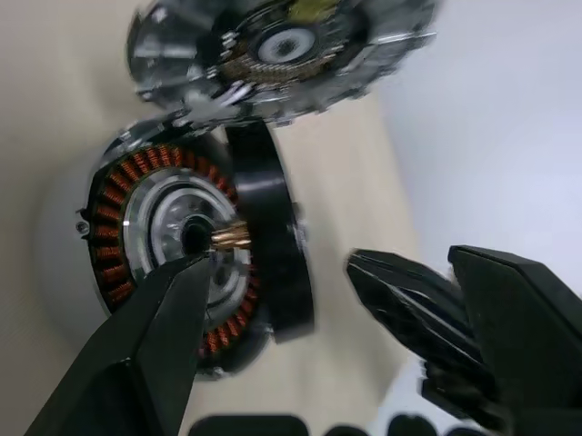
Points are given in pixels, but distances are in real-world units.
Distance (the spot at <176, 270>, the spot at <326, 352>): 18 cm.
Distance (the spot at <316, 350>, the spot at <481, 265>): 16 cm.
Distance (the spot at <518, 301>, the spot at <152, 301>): 7 cm.
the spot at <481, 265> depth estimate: 9 cm.
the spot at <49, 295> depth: 10 cm.
